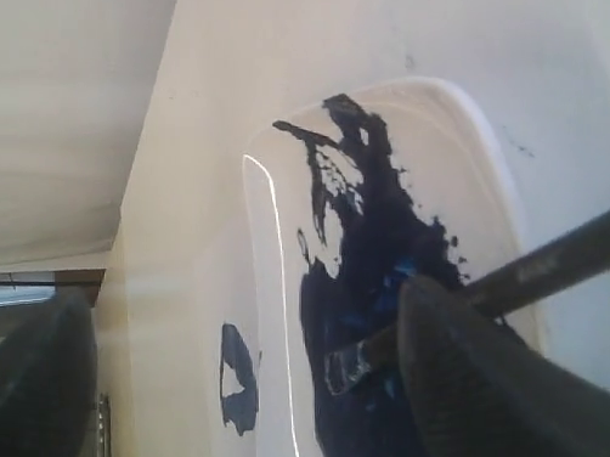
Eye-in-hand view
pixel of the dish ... (478, 147)
